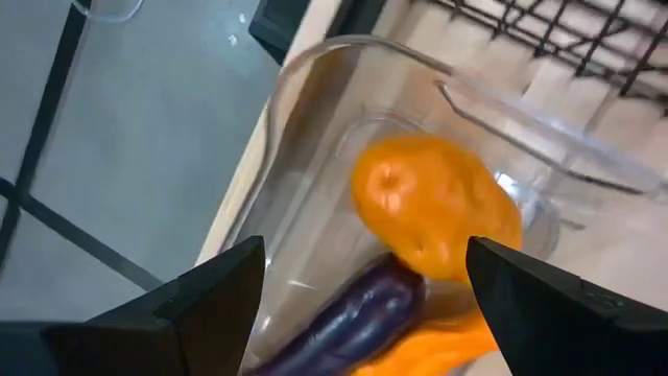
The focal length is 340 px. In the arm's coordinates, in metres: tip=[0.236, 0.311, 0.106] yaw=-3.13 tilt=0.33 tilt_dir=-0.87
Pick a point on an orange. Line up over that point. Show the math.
Orange: pixel (433, 204)
Where the gripper would land: (383, 219)
Offset right in the image ≈ 0.023 m
Offset up in the image ≈ 0.009 m
Image right, in the arm's axes = (cos(yaw), sin(yaw)) = (cos(-3.13), sin(-3.13)) = (-1.000, -0.012)
Image up, in the arm's axes = (-sin(yaw), cos(yaw)) = (0.012, -1.000)
Move = offset right × image right + offset up × image up = 0.023 × (-1.000, -0.012) + 0.009 × (0.012, -1.000) = (-0.023, -0.009) m
Goal = tip + move = (0.236, 0.311) + (-0.023, -0.009) = (0.213, 0.302) m
Length of the move = √((-0.023)² + (-0.009)²) = 0.025 m
Already lined up (within 0.02 m)? 0.025 ≥ 0.02, so no
